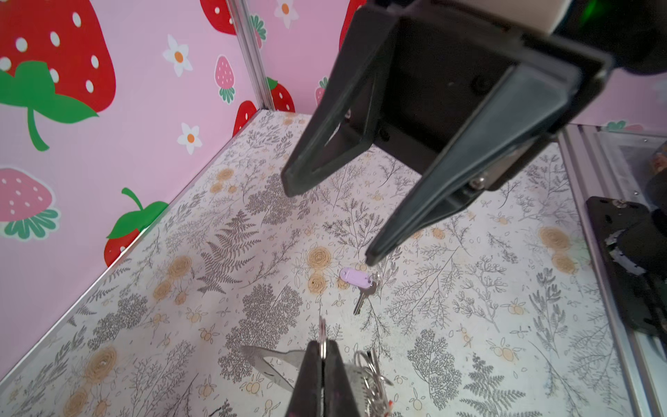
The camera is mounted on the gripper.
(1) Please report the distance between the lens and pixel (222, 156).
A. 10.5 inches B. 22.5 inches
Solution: B. 22.5 inches
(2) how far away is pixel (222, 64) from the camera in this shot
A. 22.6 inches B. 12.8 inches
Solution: A. 22.6 inches
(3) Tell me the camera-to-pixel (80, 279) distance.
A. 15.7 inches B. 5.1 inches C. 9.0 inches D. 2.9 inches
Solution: A. 15.7 inches
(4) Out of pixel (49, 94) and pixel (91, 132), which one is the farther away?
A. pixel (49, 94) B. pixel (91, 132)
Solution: B. pixel (91, 132)
